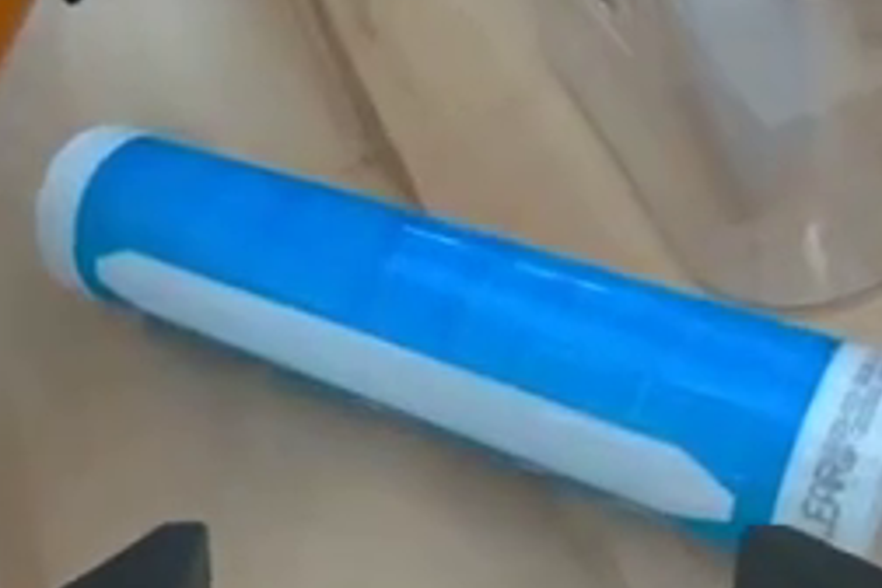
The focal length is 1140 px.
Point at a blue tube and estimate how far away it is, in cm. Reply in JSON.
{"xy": [631, 386], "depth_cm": 22.5}
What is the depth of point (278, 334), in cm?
26.9
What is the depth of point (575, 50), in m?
0.35
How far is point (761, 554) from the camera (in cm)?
10.2
